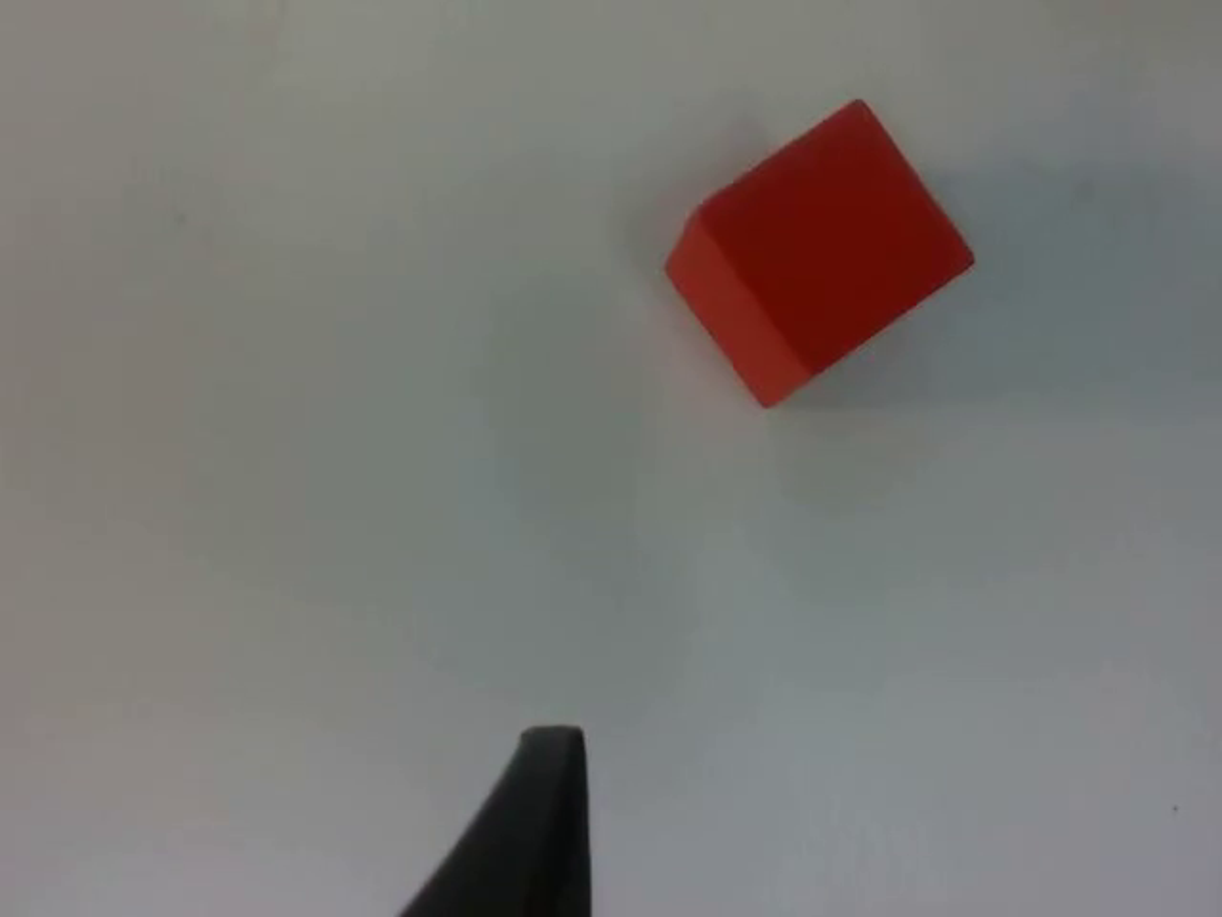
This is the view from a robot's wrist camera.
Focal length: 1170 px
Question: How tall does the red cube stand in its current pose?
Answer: 0.047 metres

